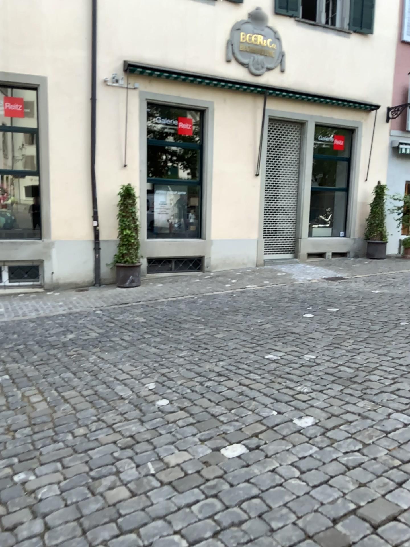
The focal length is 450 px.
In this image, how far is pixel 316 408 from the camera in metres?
3.20

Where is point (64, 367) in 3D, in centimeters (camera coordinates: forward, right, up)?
(453, -142, -96)

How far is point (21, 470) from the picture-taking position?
2619 mm

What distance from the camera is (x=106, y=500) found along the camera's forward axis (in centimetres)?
229

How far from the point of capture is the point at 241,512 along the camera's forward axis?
2125mm

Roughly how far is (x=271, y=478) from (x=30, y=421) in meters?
1.88

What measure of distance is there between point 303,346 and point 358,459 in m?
2.27

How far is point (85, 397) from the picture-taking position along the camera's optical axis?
371 centimetres

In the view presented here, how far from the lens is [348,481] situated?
232cm

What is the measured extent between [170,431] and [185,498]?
0.74 metres

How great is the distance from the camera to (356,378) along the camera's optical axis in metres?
3.75

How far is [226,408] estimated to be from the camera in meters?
3.31

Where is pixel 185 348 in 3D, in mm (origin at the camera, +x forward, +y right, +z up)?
(4957, -220, -838)

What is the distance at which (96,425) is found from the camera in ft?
10.4

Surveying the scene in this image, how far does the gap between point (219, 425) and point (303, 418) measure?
1.85ft

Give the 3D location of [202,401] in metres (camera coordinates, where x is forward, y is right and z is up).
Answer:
(3.45, -0.02, -0.99)
